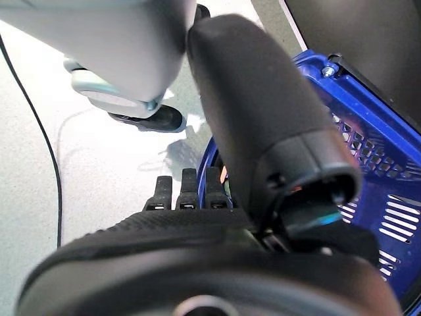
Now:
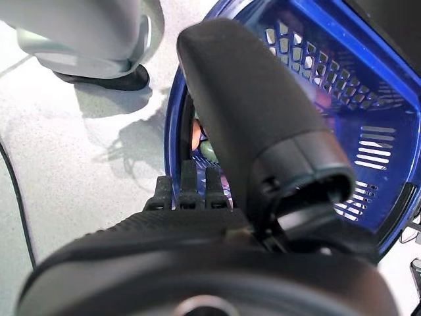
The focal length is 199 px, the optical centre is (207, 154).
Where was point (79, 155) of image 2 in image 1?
[115, 181]
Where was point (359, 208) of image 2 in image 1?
hidden
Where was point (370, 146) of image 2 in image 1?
[396, 216]
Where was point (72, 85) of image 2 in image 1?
[122, 125]
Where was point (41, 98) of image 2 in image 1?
[95, 131]
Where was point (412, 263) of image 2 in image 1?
out of view
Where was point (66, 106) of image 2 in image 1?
[112, 139]
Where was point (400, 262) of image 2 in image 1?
out of view
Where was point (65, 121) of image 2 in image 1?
[110, 151]
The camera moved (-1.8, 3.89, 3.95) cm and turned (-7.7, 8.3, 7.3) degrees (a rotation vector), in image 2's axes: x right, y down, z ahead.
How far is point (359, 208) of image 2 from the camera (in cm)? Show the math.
In image 1: hidden, so can't triangulate
Depth by eye ≈ 41.0 cm
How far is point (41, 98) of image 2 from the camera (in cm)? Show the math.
In image 1: (95, 131)
Lens distortion: small
With the camera's turn undone = (95, 131) rotated by (7.7, -8.3, -7.3) degrees = (46, 118)
Parallax in y = 118 - 98 = 20 px
Pixels from centre = 118 - 154 = -36 px
Depth = (focal length · move down - pixels from centre · move ahead) / parallax = (199 · 3.89 - (-36) · 3.95) / 20 = (774.11 - (-142.2)) / 20 = 916.31 / 20 = 45.8 cm
